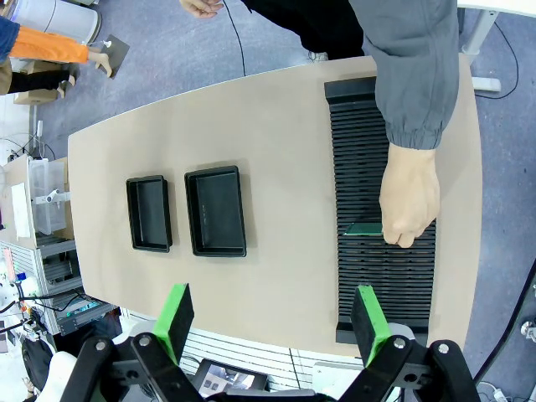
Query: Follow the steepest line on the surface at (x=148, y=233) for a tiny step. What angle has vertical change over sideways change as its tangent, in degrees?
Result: 1
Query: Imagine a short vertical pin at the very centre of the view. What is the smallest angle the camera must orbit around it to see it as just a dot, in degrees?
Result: 25
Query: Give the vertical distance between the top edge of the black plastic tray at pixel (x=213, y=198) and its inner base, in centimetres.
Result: 2.9
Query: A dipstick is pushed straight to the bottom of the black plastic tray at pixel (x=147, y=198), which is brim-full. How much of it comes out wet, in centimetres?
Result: 2.9
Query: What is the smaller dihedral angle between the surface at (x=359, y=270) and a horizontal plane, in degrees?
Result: 1
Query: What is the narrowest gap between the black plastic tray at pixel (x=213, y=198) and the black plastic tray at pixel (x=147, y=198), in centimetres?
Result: 6.6
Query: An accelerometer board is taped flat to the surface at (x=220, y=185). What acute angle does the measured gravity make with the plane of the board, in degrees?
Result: 89
